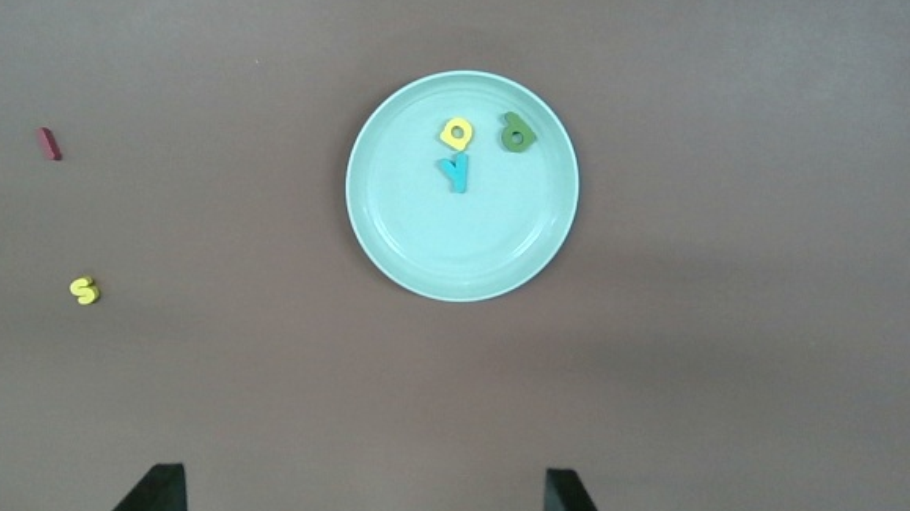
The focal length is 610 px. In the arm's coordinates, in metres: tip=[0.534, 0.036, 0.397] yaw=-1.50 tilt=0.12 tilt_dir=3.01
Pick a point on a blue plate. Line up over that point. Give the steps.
Blue plate: pixel (450, 246)
Spot straight below the gripper: (405, 223)
Gap right in the image ≈ 0.041 m
Gap up in the image ≈ -0.022 m
Image right, in the arm's axes = (cos(yaw), sin(yaw)) = (cos(-1.50), sin(-1.50)) = (0.071, -0.997)
Image up, in the arm's axes = (-sin(yaw), cos(yaw)) = (0.997, 0.071)
Move = gap right × image right + gap up × image up = 0.041 × (0.071, -0.997) + (-0.022) × (0.997, 0.071) = (-0.019, -0.042) m
Goal = tip + move = (0.534, 0.036) + (-0.019, -0.042) = (0.515, -0.006) m
Length of the move = √((-0.019)² + (-0.042)²) = 0.046 m
Lined up to begin with (within 0.02 m)? 0.046 ≥ 0.02, so no
